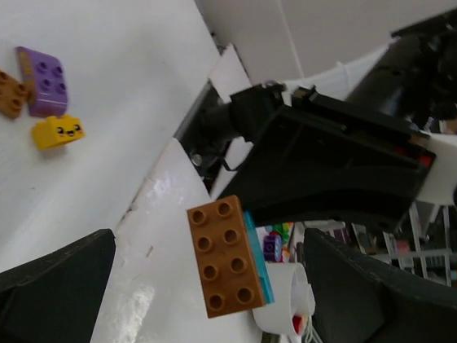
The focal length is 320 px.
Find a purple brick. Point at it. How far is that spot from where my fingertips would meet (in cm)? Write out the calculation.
Where the fingertips would meet: pixel (206, 234), depth ≈ 14.9 cm
Purple brick: pixel (44, 79), depth ≈ 28.6 cm
Ahead = object depth − fingertip depth = 28.6 − 14.9 = 13.7 cm
Right of the fingertips ≈ -15.2 cm
Down from the fingertips ≈ -12.5 cm
Distance = √(ahead² + right² + down²) = √(13.7² + (-15.2)² + (-12.5)²) = 24.0 cm
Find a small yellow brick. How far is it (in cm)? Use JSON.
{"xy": [58, 131], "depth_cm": 28.0}
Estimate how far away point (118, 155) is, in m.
0.380
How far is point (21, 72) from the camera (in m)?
0.289
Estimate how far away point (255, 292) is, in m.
0.166
